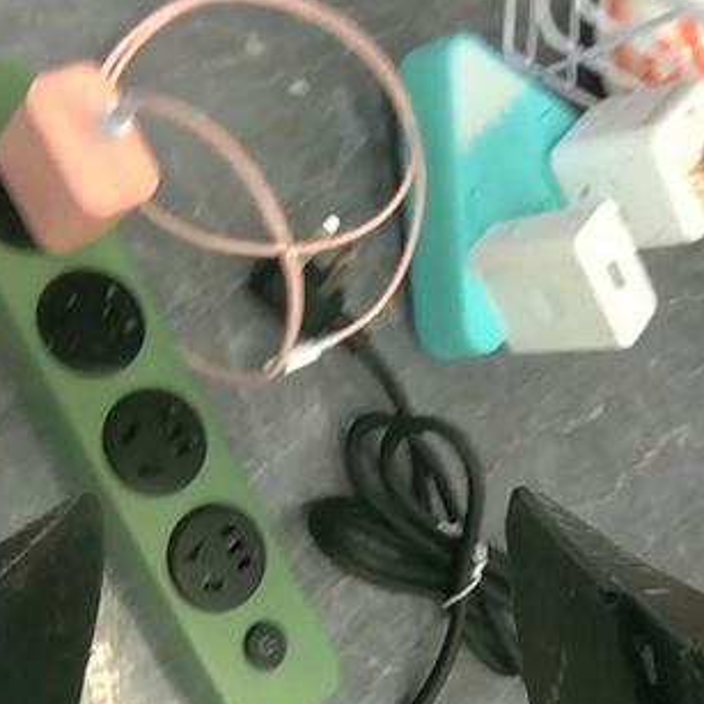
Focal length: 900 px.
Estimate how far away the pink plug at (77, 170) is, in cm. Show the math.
True size ≈ 4.3 cm
Opposite edges: (30, 87), (109, 225)
Apparent size = √((109 − 30)² + (225 − 87)²) = 159 px
Depth = focal length × true size / apparent size = 900 × 4.3 / 159 = 24.3 cm
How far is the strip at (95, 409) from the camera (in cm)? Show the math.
True size ≈ 5.3 cm
Opposite edges: (47, 435), (185, 362)
Apparent size = √((185 − 47)² + (435 − 362)²) = 156 px
Depth = focal length × true size / apparent size = 900 × 5.3 / 156 = 30.6 cm
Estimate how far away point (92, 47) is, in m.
0.34
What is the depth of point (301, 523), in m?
0.36
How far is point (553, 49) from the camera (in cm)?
48.0
